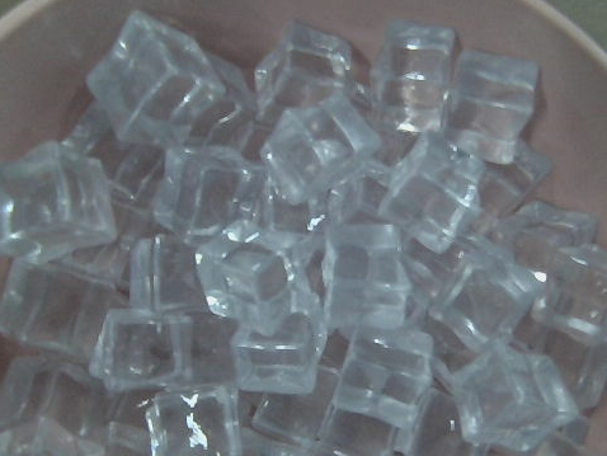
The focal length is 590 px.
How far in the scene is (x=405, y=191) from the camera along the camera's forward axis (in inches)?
6.54

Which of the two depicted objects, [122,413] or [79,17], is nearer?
[79,17]

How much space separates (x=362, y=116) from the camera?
0.172 m

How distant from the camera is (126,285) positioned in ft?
0.545

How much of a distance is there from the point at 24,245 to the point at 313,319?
75 millimetres

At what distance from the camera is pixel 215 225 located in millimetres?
168

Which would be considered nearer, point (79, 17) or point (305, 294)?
point (79, 17)

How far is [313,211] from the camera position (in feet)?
0.554

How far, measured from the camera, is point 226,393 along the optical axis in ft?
0.558

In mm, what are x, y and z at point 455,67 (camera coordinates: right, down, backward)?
(43, -45, -167)

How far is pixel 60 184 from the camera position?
5.69 inches

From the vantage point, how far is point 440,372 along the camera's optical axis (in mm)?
166

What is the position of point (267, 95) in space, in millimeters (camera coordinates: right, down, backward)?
(-10, -37, -171)

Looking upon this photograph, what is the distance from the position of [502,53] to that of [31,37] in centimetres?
11.8

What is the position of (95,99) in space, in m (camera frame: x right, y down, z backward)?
(-0.053, -0.033, -0.158)

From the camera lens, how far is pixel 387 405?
165 millimetres

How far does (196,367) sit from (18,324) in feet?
0.155

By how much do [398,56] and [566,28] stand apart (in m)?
0.045

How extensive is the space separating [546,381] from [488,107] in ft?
0.257
